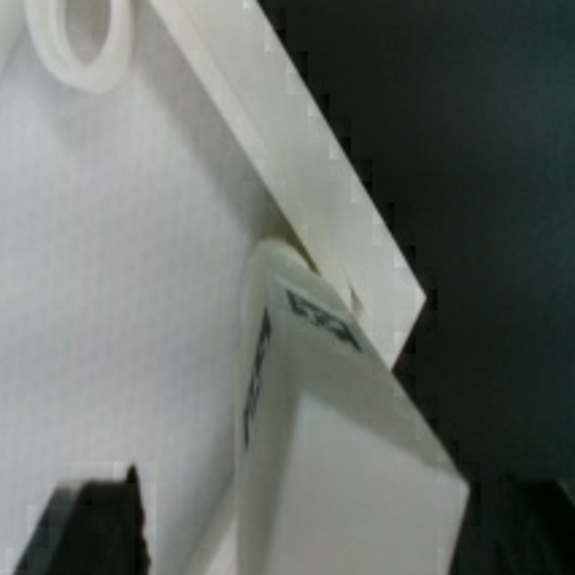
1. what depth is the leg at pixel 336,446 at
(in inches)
2.7 in.
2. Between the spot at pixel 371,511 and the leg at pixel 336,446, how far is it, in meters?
The distance is about 0.009 m.
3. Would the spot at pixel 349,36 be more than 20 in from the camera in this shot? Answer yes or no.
no
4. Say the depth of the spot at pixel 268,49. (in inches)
Close to 6.6 in.
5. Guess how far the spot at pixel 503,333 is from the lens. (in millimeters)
It's 224 mm away.
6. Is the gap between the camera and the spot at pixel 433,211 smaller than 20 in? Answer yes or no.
yes
